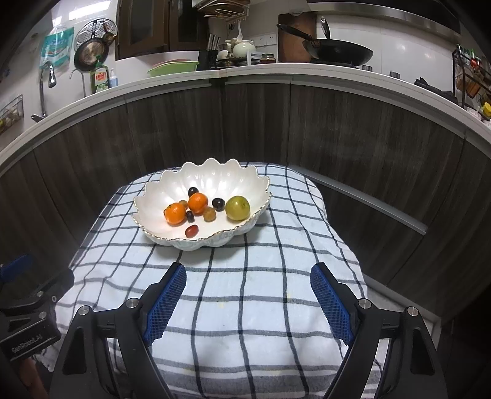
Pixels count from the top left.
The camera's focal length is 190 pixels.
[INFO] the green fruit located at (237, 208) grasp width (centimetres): 5
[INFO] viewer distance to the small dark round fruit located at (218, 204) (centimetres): 40
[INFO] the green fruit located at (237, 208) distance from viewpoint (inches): 14
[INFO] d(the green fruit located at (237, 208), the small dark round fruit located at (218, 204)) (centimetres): 6
